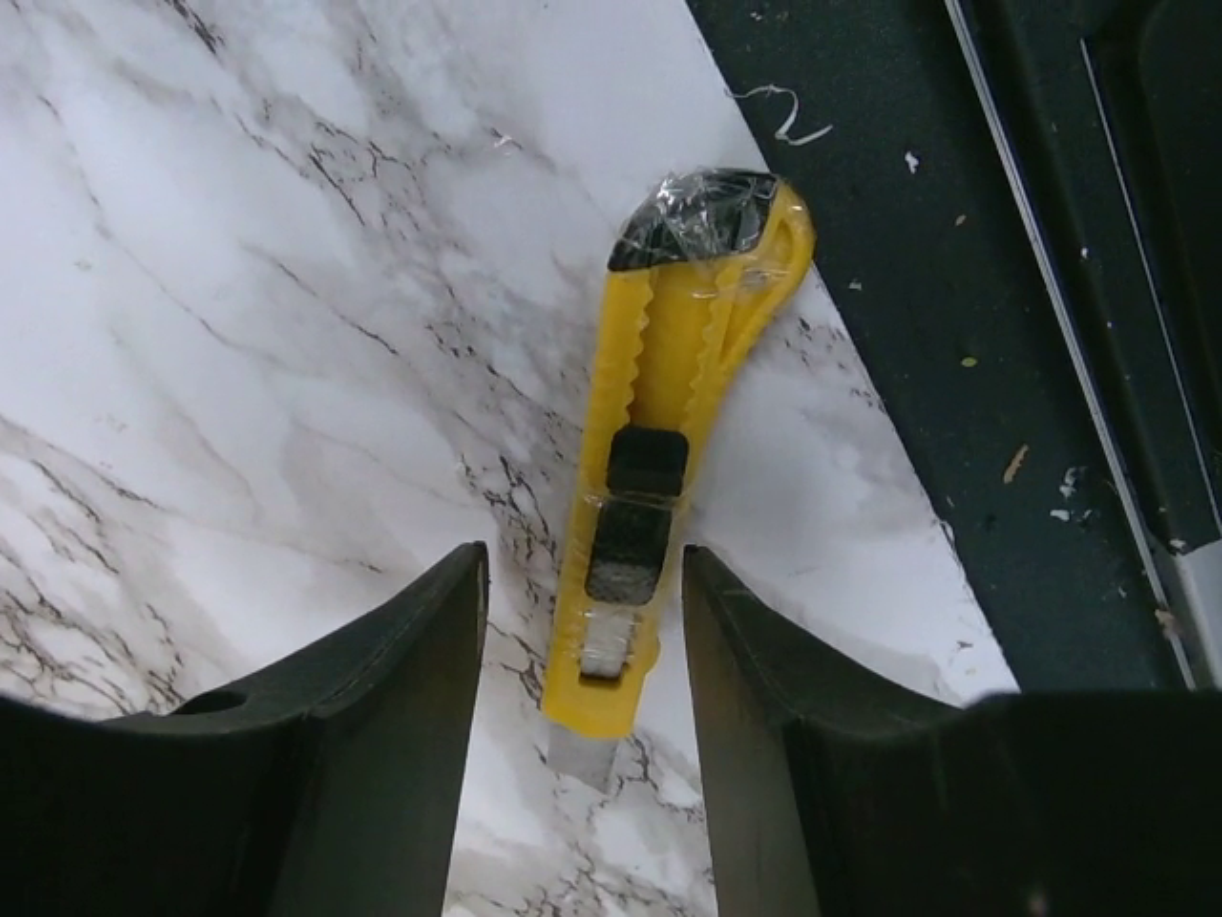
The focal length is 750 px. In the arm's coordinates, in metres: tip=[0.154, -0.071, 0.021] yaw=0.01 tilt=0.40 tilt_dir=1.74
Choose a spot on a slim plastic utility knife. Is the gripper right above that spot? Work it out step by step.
Slim plastic utility knife: pixel (711, 256)
Where the gripper would land: (584, 562)
Error right in the image: about 0.023 m
Error up in the image: about 0.059 m
Image right, in the arm's axes = (cos(yaw), sin(yaw)) = (cos(0.01), sin(0.01)) = (1.000, 0.010)
Image up, in the arm's axes = (-sin(yaw), cos(yaw)) = (-0.010, 1.000)
Move = error right * image right + error up * image up = 0.023 * (1.000, 0.010) + 0.059 * (-0.010, 1.000) = (0.022, 0.059) m
New position = tip + move = (0.154, -0.071) + (0.022, 0.059) = (0.176, -0.012) m
Distance to move = sqrt(0.022^2 + 0.059^2) = 0.063 m
Lined up (within 0.02 m)? 0.063 >= 0.02, so no
